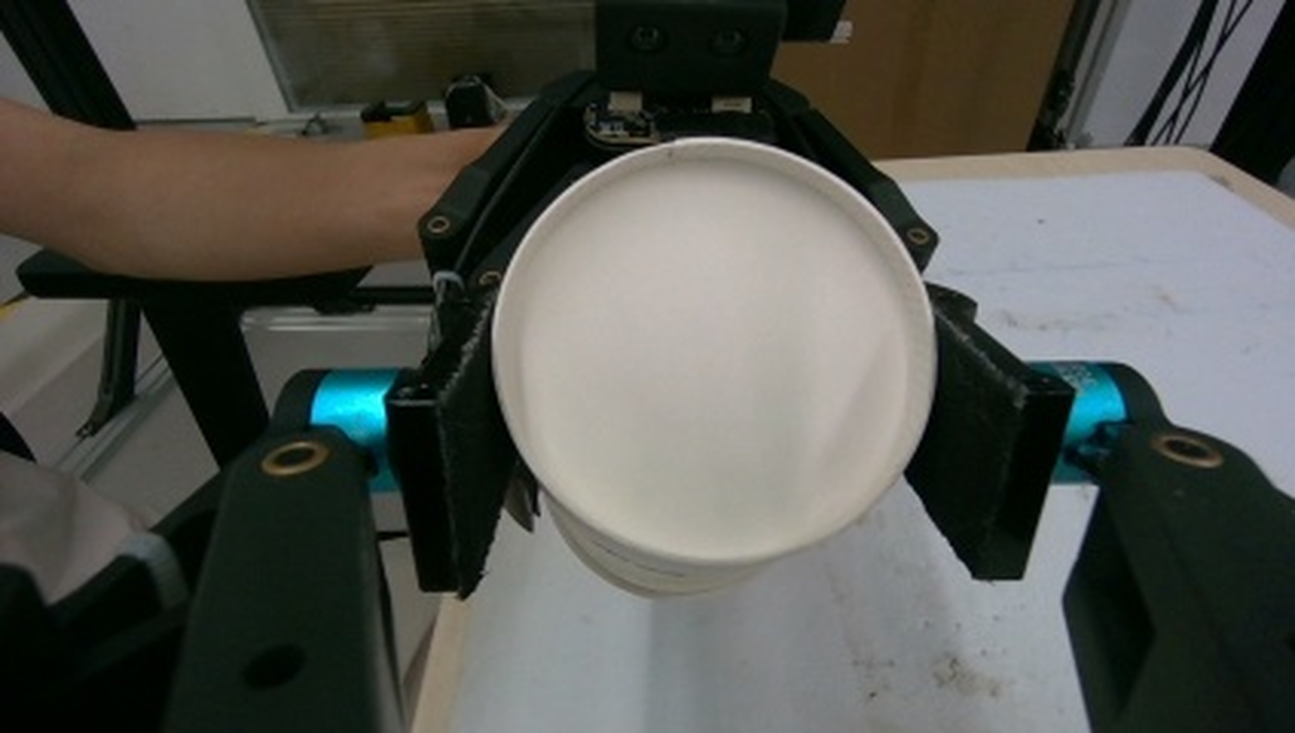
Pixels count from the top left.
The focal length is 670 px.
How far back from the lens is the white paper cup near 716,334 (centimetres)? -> 9.3 centimetres.
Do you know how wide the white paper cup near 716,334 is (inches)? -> 2.4 inches.
